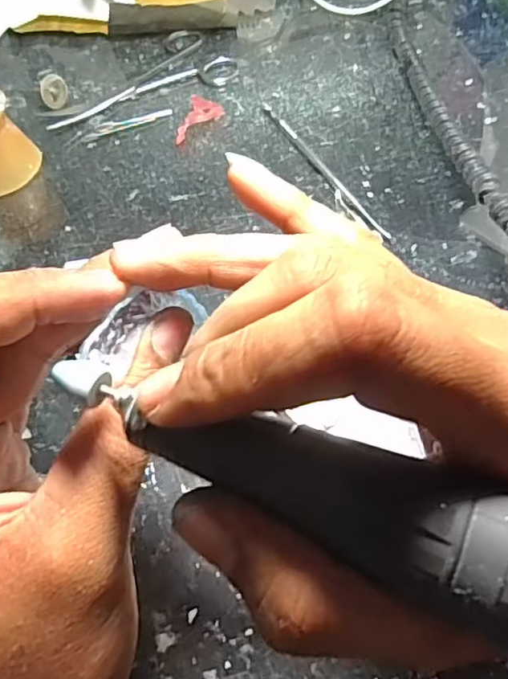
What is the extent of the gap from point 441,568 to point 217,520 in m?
0.04

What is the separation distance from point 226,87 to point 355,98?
89 mm

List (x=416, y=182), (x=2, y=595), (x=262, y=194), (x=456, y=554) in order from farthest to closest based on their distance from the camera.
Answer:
(x=416, y=182), (x=262, y=194), (x=2, y=595), (x=456, y=554)

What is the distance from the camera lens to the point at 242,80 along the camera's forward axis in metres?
0.40

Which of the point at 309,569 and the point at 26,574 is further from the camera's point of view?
the point at 26,574

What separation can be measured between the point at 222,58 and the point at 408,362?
1.240 ft

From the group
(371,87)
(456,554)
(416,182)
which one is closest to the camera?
(456,554)

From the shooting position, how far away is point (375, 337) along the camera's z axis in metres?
0.10

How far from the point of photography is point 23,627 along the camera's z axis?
140 mm

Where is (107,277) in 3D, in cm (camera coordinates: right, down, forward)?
(-3.7, -1.6, 15.3)

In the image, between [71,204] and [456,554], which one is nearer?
[456,554]

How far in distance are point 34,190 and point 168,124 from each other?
95mm

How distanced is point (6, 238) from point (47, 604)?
0.839ft

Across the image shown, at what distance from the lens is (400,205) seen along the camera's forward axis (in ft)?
1.09

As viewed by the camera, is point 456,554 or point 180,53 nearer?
point 456,554

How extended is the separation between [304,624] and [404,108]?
1.124 ft

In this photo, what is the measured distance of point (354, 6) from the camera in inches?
17.18

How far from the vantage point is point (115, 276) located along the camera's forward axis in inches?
6.10

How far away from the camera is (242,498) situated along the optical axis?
12.3cm

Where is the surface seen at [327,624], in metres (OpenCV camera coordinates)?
(0.014, 0.052, 0.114)

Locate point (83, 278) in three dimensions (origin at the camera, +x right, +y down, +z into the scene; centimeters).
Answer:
(-4.2, -1.5, 15.0)

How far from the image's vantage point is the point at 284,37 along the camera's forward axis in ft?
1.41

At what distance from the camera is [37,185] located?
36.7cm
